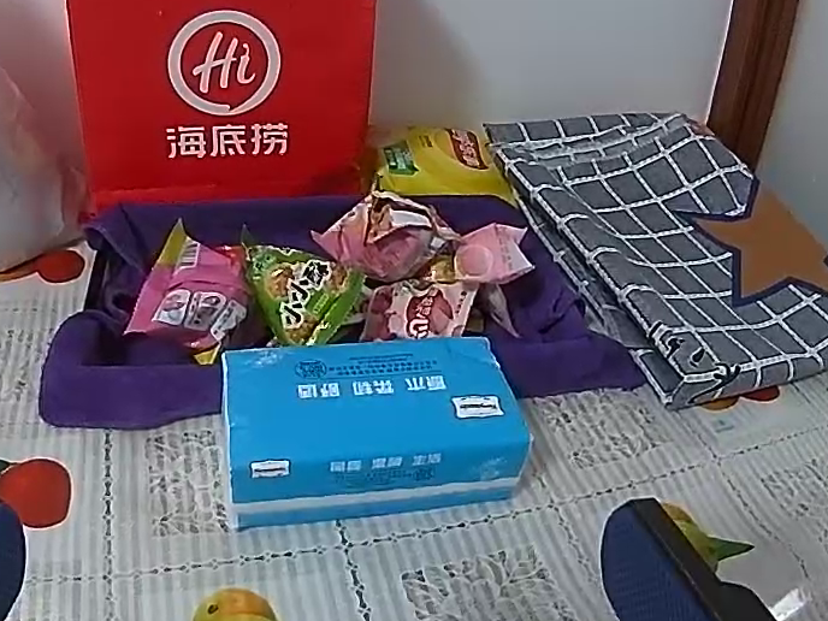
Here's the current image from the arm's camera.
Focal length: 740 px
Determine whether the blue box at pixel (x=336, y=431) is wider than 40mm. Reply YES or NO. YES
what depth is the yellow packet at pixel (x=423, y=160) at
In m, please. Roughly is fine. about 0.65m
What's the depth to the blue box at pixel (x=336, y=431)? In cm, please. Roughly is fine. about 36cm
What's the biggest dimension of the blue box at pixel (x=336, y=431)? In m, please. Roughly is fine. about 0.15m
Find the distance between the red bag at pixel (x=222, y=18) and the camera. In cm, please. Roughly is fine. about 51cm
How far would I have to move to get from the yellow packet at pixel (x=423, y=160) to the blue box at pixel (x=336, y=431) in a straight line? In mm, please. about 352mm
